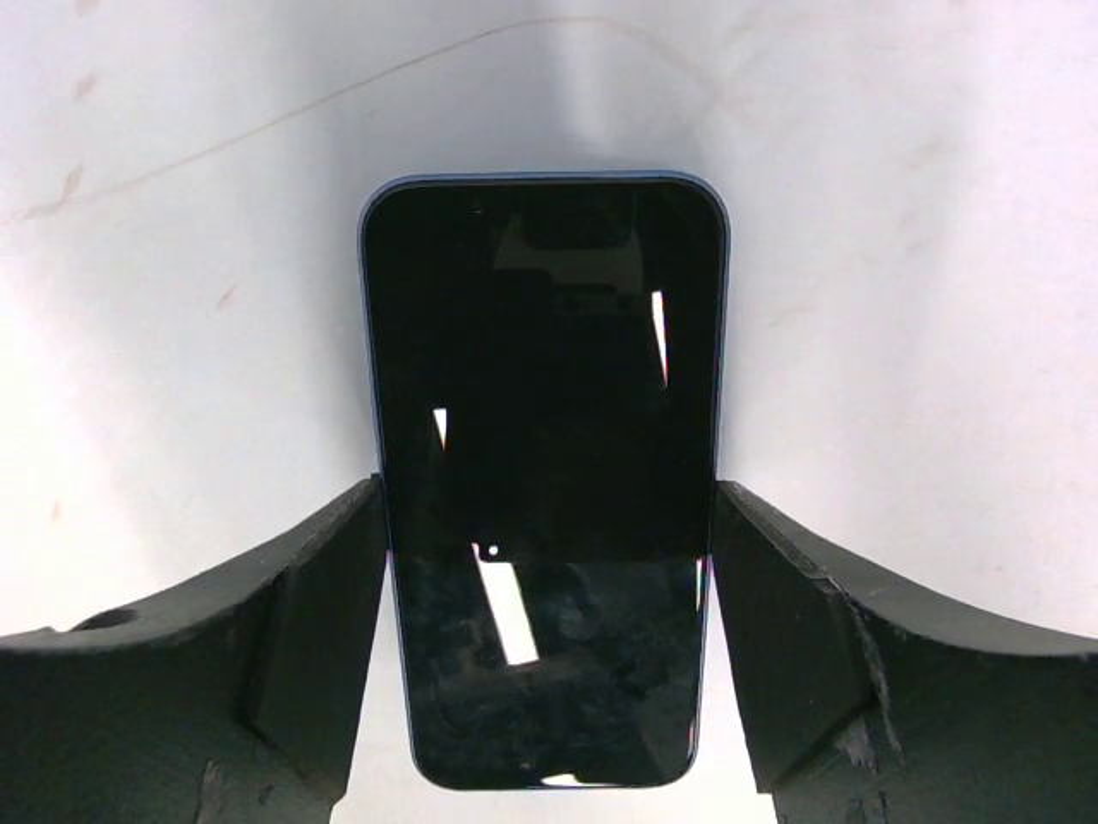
I'm curious how wide the phone at pixel (542, 313) is. Answer: I'd say 7.0 cm.
Depth of the phone at pixel (542, 313) from the viewer? Answer: It's 13.3 cm away.
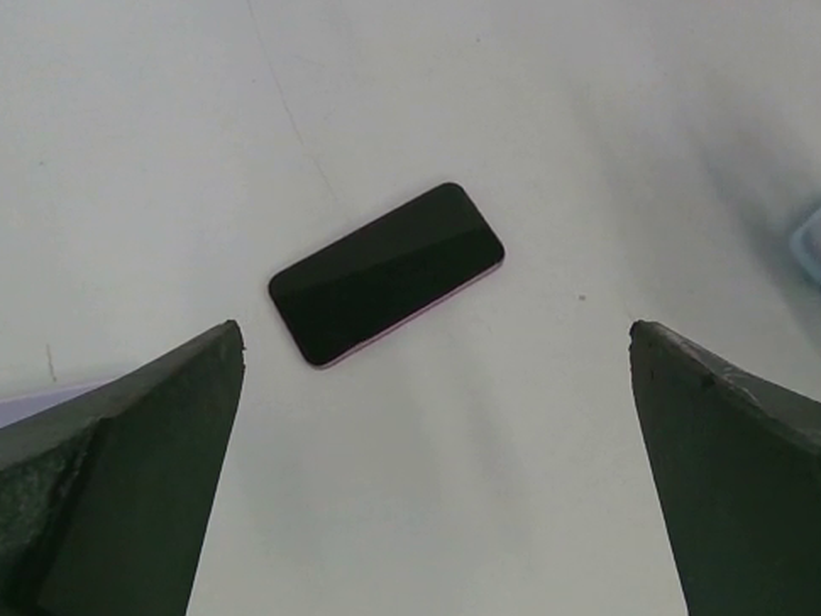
Depth of the phone at pixel (347, 295) from the viewer? Answer: It's 42.6 cm away.
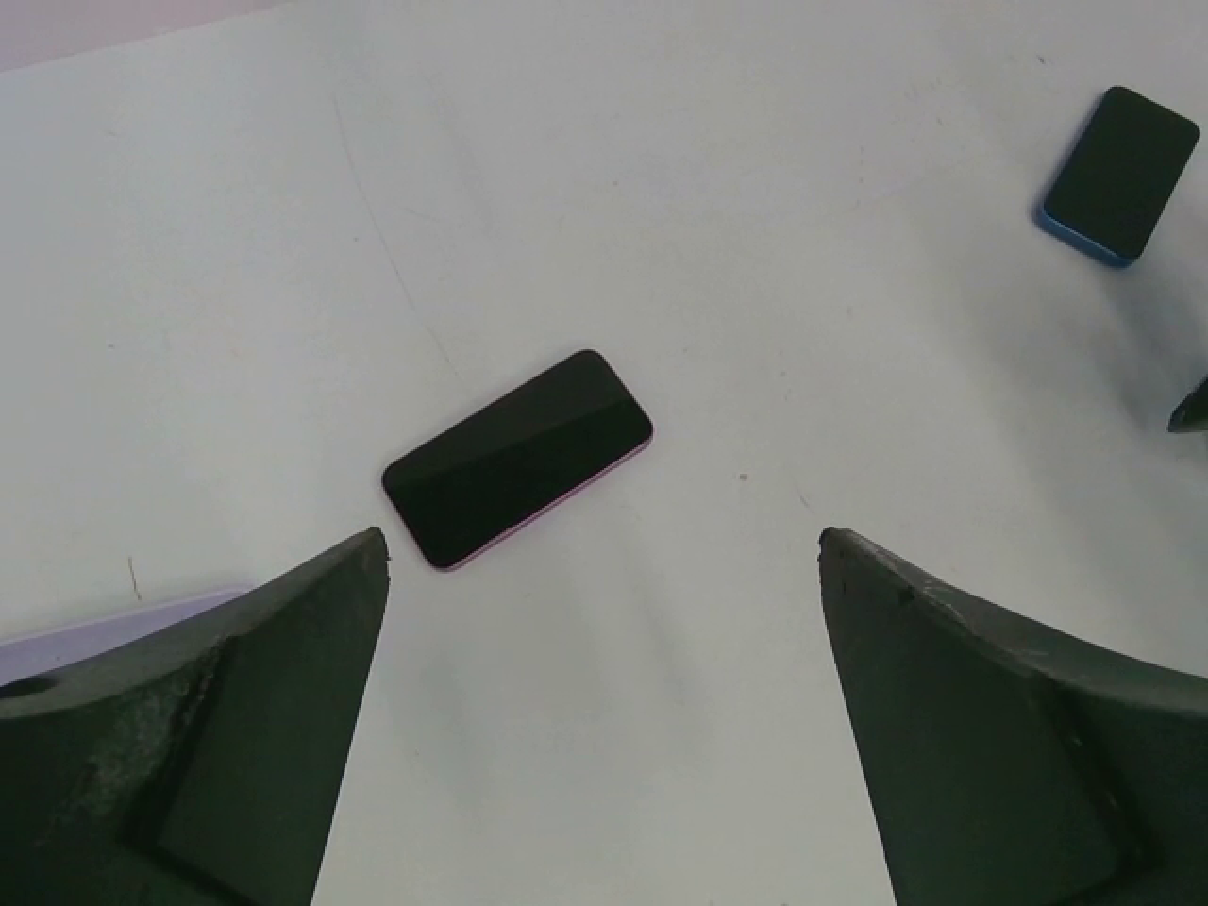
Depth of the phone at pixel (548, 438) from the viewer? Answer: It's 42.3 cm away.
